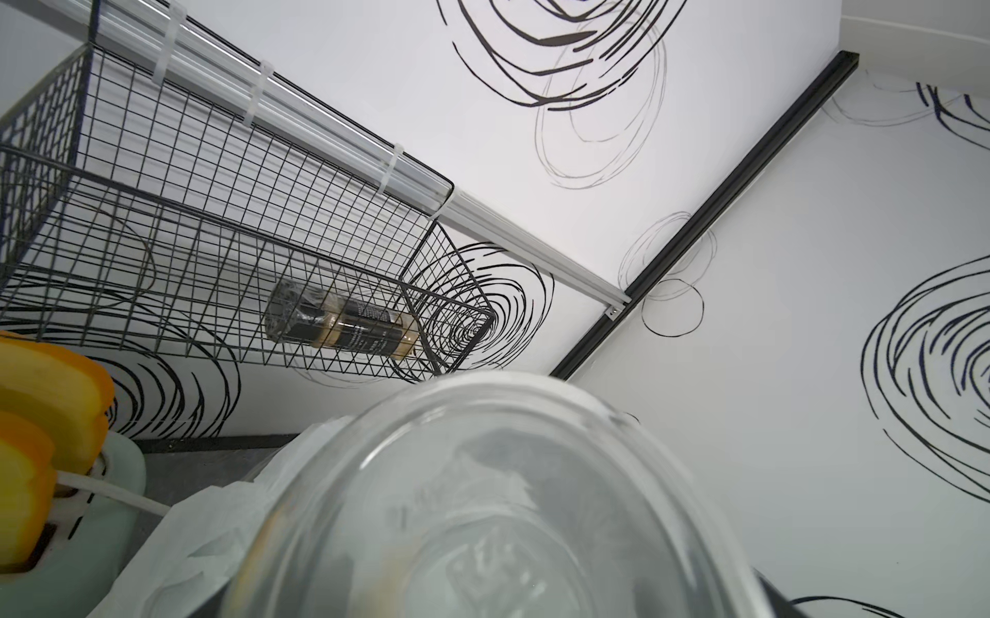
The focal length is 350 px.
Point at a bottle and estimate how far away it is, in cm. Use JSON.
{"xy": [314, 316], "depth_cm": 23.6}
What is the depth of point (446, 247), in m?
0.468
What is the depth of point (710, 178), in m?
0.640
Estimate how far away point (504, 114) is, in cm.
38.7
